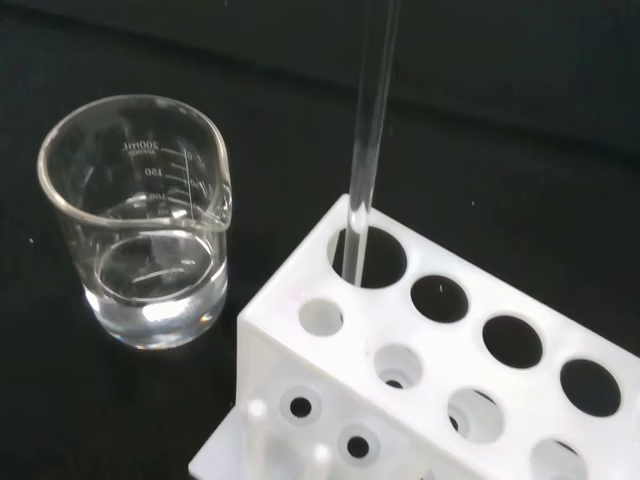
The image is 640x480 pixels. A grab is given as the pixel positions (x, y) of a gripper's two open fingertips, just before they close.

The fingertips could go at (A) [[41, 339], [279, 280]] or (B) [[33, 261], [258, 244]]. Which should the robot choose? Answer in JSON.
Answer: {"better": "B", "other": "slips"}

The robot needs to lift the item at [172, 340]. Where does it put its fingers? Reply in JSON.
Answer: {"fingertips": [[24, 224], [252, 189]]}

